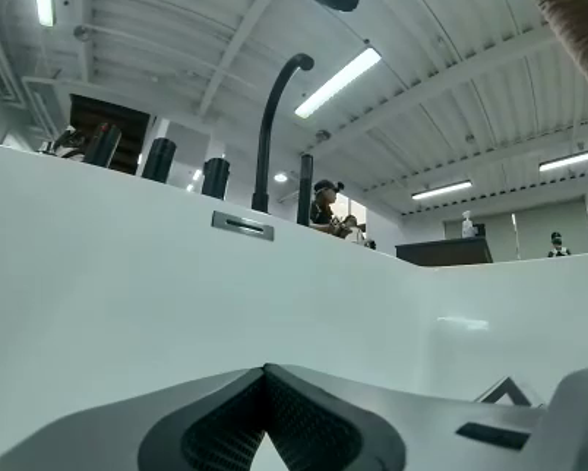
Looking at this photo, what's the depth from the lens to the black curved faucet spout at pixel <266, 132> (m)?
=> Maybe 0.463 m.
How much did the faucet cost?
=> The photo can't show what the faucet cost.
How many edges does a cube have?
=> A cube has 12 edges.
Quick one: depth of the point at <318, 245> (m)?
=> I'd say 0.446 m.
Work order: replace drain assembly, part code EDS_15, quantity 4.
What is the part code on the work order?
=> The part code is EDS_15.
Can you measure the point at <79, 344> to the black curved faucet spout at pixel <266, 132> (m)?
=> I'd say 0.504 m.
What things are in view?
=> White tub, black faucet, black handles, overflow plate, gripper, people, ceiling lights, pump bottle
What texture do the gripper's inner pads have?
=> The inner pads have a fine, dotted, grid-like texture.
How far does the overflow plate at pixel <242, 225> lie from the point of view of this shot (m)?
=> Somewhere near 0.354 m.
